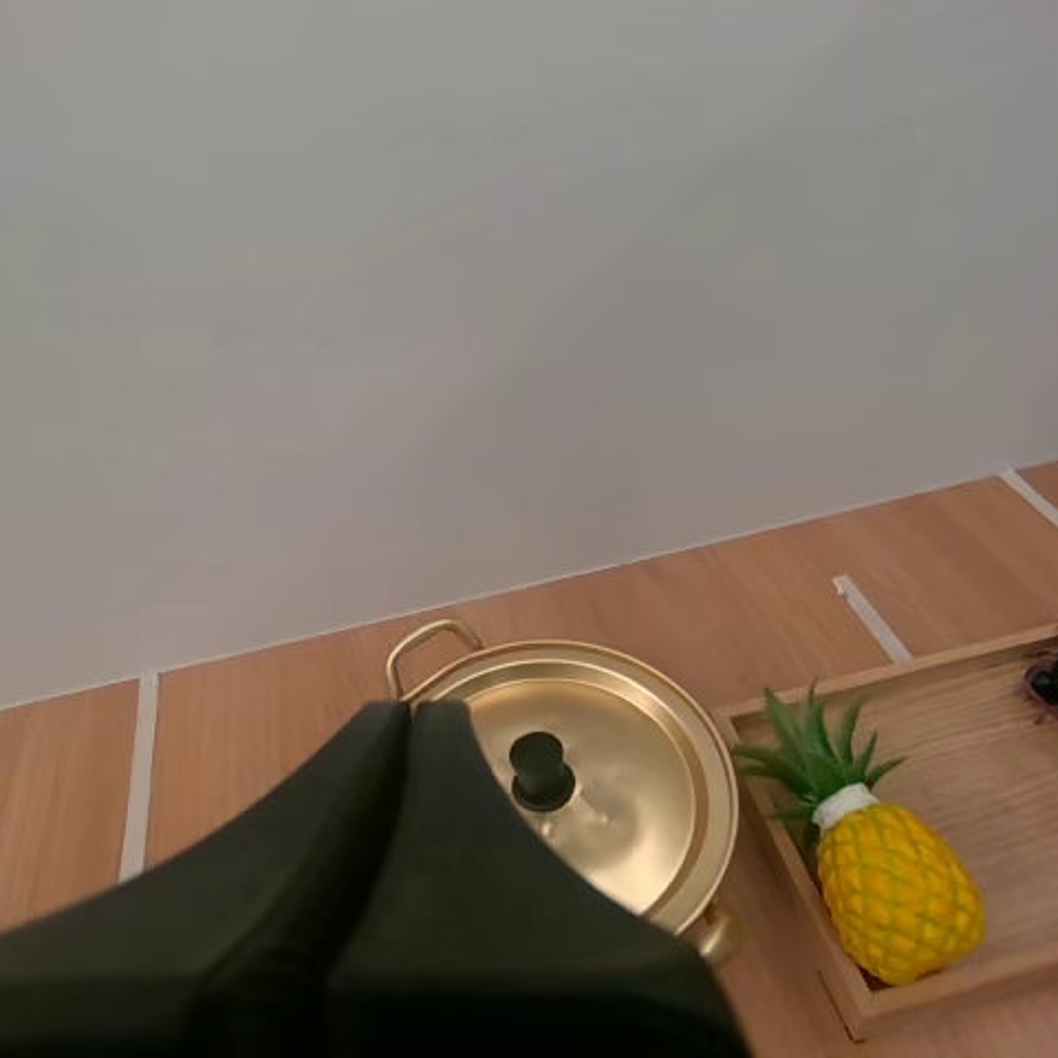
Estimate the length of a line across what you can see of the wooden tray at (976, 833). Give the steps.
True span ≈ 16.7 cm
Endpoints: (926, 657), (1020, 987)
Apparent span = √((1020 - 926)² + (987 - 657)²) = 343 px
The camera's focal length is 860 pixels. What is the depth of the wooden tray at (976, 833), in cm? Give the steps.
Distance = focal length × true span / apparent span = 860 × 16.7 / 343 = 41.9 cm
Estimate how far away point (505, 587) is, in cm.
58.3
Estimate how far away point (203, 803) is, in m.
0.481
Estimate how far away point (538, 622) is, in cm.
55.9
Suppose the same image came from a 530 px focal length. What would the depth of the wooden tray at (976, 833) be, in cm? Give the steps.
Distance = focal length × true span / apparent span = 530 × 16.7 / 343 = 25.8 cm
